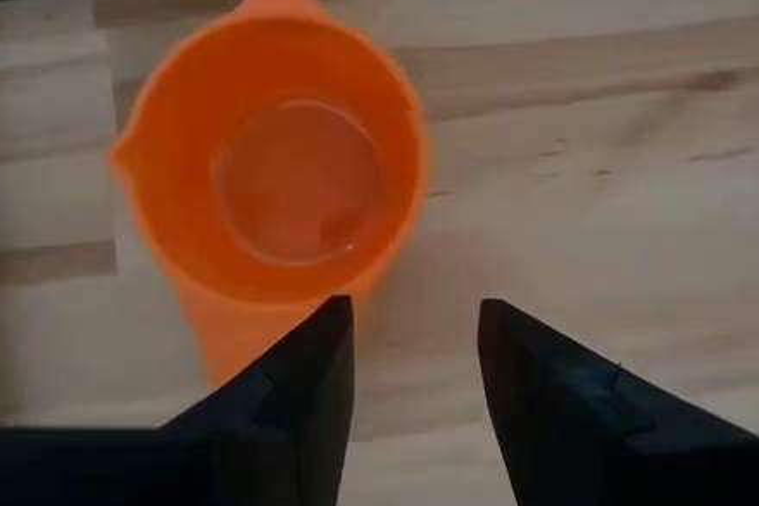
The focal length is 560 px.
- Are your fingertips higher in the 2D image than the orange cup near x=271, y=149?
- no
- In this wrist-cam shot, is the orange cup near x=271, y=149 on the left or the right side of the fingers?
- left
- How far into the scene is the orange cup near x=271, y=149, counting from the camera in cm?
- 20.6 cm
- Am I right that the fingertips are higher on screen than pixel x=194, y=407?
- yes
